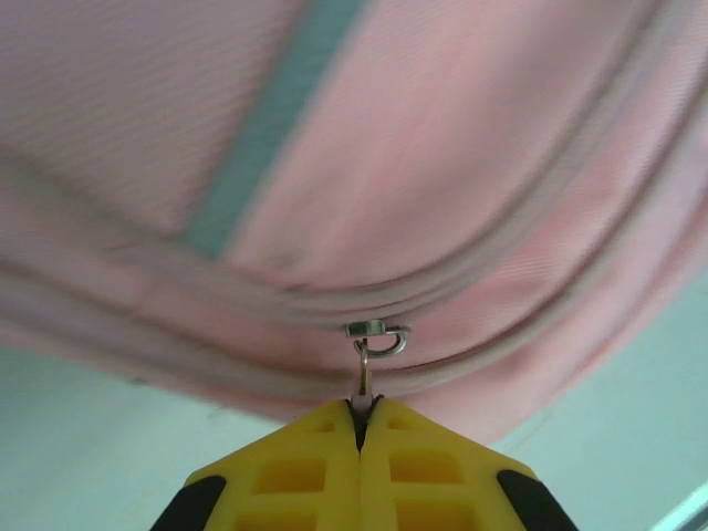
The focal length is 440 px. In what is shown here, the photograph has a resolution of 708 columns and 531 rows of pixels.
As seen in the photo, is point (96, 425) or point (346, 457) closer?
point (346, 457)

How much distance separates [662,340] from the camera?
218mm

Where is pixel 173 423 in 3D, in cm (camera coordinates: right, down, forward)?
(-8.5, 7.5, 20.2)

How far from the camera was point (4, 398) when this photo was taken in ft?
0.647

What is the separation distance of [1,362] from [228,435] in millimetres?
109

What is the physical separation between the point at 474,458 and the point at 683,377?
21.4 centimetres

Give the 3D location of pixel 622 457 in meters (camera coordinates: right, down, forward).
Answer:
(0.134, 0.098, 0.216)

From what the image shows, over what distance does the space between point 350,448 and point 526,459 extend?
0.586 ft

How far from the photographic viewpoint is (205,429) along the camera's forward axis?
0.667 ft

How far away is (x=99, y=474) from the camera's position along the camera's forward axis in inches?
7.87

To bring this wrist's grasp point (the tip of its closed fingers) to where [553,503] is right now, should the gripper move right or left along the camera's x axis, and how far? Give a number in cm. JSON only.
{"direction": "right", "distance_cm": 2.4}

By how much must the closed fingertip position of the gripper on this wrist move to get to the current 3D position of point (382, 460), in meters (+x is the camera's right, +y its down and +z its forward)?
(0.003, -0.004, -0.026)

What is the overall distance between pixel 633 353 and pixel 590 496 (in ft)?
0.245

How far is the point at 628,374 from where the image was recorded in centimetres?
21.7

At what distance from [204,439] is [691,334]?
0.247 m

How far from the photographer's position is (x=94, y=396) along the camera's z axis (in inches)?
7.87

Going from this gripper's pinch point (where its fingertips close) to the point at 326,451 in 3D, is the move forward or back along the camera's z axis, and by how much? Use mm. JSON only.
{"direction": "back", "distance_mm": 23}

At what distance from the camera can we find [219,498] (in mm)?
58

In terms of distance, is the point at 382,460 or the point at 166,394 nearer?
the point at 382,460

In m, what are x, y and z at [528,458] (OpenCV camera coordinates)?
(0.086, 0.097, 0.213)

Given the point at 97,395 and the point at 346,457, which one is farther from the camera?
the point at 97,395

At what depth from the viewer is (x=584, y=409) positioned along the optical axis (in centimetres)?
21.5

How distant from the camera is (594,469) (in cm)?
21.6

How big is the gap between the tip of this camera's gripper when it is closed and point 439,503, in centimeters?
3.7
